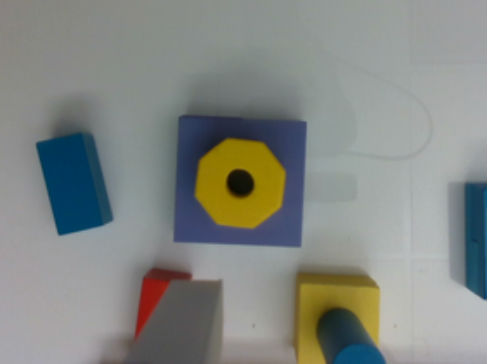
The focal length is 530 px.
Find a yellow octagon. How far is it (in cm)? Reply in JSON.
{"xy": [241, 179], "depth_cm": 32.1}
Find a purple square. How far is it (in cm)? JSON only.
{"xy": [200, 134], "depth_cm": 33.2}
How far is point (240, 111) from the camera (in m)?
0.360
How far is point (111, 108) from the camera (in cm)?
36.1
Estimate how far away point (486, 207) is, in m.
0.329
